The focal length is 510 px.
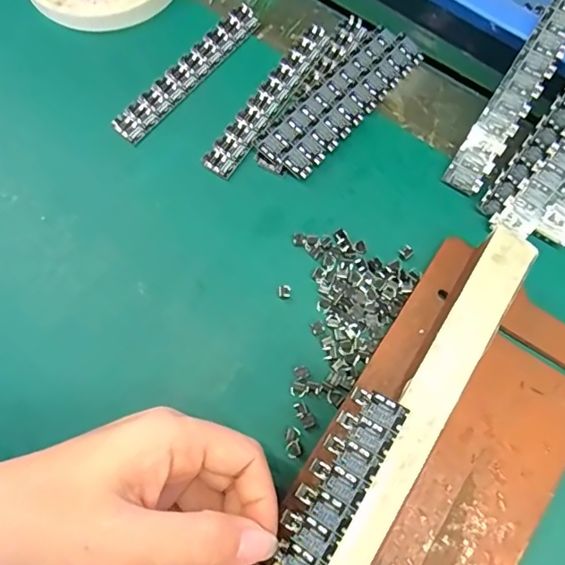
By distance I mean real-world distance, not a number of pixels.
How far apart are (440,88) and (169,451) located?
246mm

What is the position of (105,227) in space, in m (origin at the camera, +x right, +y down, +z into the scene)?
(-0.095, -0.030, 0.272)

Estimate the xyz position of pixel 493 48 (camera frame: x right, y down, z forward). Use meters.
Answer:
(0.131, -0.145, 0.314)

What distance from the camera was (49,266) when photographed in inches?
10.52

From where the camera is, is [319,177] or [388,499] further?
[319,177]

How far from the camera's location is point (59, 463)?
0.183 metres

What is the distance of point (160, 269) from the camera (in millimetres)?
266

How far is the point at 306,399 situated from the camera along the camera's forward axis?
0.793ft

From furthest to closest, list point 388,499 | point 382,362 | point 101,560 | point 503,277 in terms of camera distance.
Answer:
1. point 382,362
2. point 503,277
3. point 388,499
4. point 101,560

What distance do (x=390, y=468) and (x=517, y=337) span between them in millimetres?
97

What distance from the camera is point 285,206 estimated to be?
27.5 centimetres

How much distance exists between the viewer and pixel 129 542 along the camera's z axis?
16.7cm

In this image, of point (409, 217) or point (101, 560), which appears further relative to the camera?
point (409, 217)

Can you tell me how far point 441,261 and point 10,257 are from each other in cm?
22.5

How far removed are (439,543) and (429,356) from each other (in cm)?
8.5

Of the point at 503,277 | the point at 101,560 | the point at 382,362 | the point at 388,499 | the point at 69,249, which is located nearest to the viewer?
the point at 101,560

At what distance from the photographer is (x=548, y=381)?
0.792 ft

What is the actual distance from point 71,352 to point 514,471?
0.219 m

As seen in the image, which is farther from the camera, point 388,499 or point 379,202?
point 379,202

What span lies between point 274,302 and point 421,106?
145 millimetres

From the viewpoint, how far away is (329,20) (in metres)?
0.308

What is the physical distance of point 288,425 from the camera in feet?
0.783

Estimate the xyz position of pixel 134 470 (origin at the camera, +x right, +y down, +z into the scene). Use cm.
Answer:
(-5.3, 6.8, 18.2)
